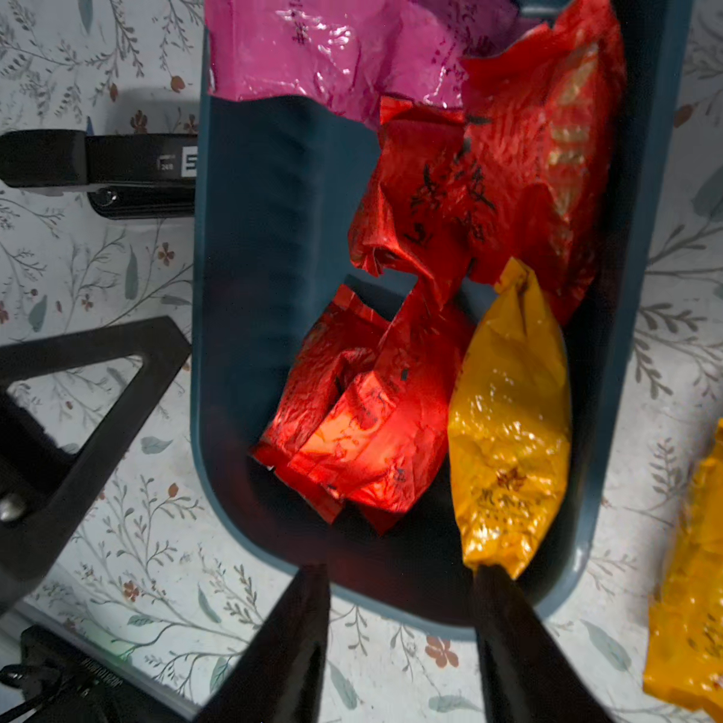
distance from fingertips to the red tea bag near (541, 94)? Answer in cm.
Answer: Roughly 13.2 cm
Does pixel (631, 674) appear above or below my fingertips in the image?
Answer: Below
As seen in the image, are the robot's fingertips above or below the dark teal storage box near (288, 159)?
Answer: Below
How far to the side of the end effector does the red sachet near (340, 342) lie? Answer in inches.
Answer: Left: 1.3 in
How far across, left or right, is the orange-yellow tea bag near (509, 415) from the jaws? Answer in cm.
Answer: Right: 3.4 cm
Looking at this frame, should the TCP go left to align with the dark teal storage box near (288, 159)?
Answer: Yes
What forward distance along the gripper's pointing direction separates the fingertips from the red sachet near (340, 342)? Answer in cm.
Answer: Roughly 11.2 cm
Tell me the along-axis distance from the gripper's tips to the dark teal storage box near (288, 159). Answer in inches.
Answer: Roughly 6.2 in
